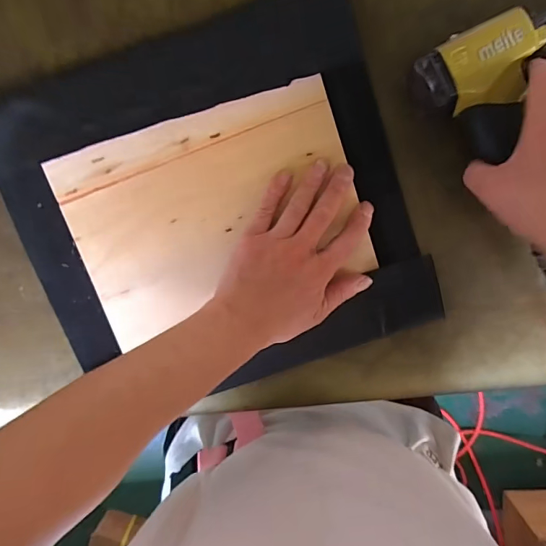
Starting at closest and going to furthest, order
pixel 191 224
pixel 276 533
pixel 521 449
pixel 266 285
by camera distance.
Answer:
pixel 276 533 → pixel 266 285 → pixel 191 224 → pixel 521 449

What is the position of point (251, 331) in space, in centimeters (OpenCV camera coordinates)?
(-1.8, 4.8, 33.8)

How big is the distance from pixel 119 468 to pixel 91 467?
22 millimetres

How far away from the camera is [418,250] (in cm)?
38.9

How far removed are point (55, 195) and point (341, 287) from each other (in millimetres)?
278

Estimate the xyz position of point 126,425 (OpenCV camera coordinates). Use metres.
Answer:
(-0.097, 0.101, 0.272)

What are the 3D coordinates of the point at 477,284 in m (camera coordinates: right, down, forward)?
(0.196, 0.011, 0.394)

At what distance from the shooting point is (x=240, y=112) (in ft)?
1.210

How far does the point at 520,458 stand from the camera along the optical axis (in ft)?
4.418

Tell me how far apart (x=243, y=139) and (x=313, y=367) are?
0.230m

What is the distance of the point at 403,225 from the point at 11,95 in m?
0.377

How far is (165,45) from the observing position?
0.362 m

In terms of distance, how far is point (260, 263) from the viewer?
13.96 inches

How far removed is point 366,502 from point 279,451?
0.103 meters

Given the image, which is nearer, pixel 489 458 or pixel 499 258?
pixel 499 258

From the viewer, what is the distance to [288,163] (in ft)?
1.231

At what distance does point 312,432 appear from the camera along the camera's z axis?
0.404 meters

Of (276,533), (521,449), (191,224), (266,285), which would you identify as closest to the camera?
(276,533)

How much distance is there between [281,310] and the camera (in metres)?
0.350

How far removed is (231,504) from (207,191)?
264mm

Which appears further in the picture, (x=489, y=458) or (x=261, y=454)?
(x=489, y=458)

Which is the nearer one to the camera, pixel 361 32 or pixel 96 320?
pixel 361 32

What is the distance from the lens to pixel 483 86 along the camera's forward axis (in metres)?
0.317
